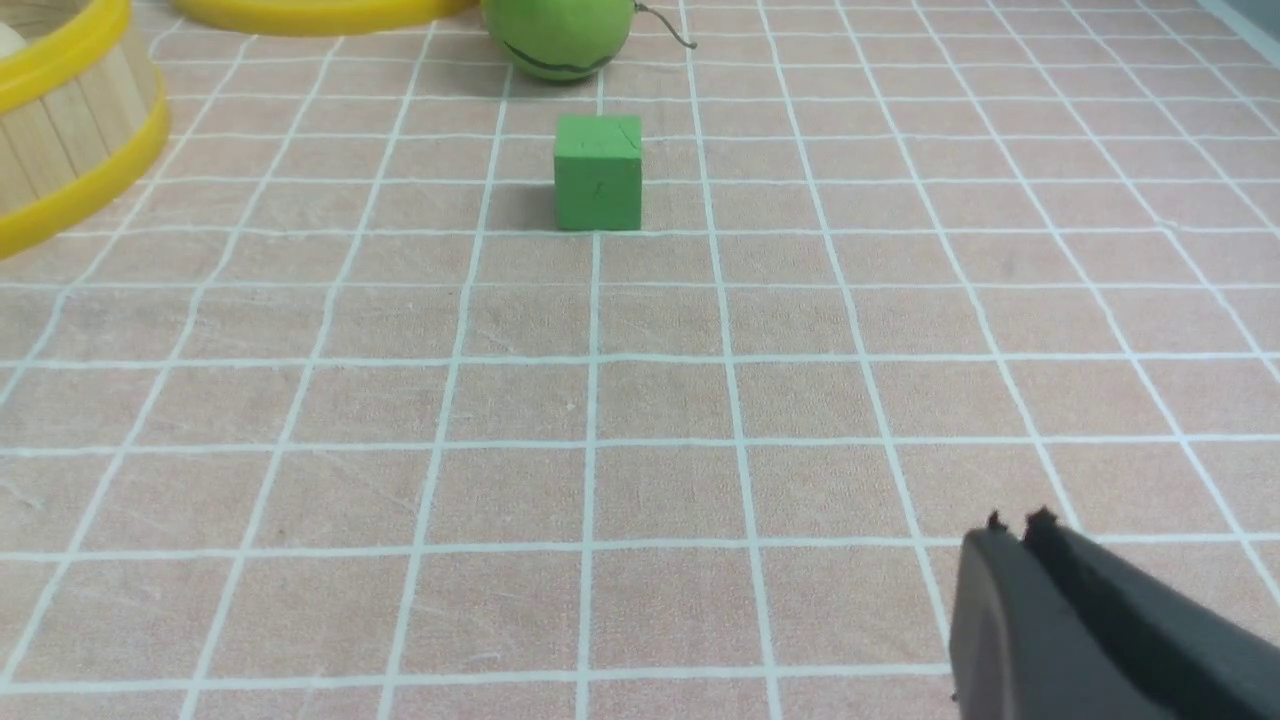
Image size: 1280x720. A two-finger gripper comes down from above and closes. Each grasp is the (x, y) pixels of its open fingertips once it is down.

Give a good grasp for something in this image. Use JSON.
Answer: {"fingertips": [[534, 191], [665, 192]]}

